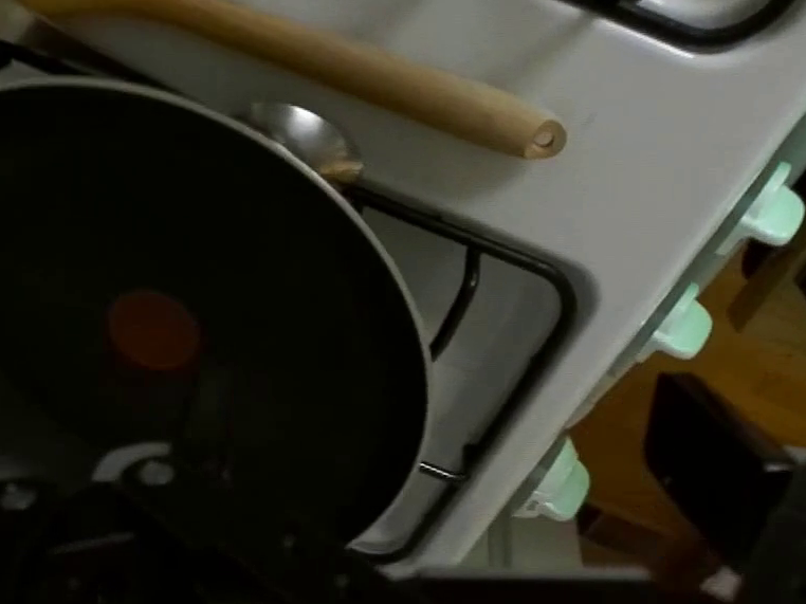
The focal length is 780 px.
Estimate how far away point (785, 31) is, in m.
0.283
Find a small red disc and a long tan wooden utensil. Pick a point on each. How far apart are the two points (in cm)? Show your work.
Small red disc: at (152, 330), depth ≈ 37.5 cm
Long tan wooden utensil: at (349, 65), depth ≈ 30.7 cm
Difference across the image ≈ 13.9 cm
Depth difference = 37.5 - 30.7 = 6.8 cm
Total distance = sqrt(difference across the image^2 + depth difference^2) = sqrt(13.9^2 + 6.8^2) = 15.5 cm
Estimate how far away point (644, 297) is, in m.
0.346
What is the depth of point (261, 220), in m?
0.313
